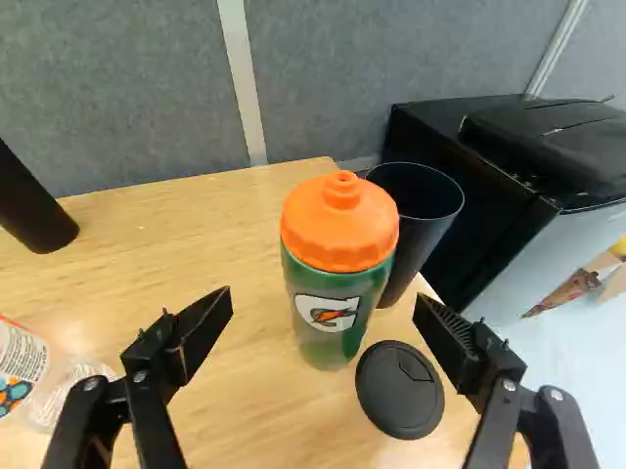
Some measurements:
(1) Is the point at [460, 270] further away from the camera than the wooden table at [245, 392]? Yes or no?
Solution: Yes
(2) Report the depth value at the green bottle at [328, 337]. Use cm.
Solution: 17.9 cm
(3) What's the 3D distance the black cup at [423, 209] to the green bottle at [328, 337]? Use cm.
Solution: 16.8 cm
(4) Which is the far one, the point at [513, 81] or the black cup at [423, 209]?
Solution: The point at [513, 81]
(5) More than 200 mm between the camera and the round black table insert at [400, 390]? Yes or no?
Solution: Yes
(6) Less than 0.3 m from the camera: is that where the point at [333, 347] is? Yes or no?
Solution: Yes
